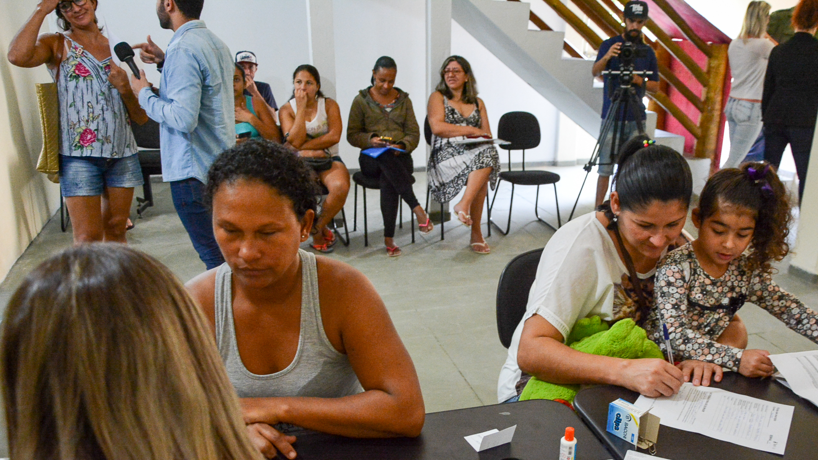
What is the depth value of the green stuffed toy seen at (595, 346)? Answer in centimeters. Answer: Maybe 147.0 cm.
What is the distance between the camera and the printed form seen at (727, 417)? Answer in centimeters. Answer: The printed form seen at (727, 417) sits about 134.3 cm away.
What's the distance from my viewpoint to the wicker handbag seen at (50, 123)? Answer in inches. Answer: 97.2 in, roughly.
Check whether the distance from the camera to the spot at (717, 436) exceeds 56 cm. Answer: yes
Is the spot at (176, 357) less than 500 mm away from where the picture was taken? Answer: no
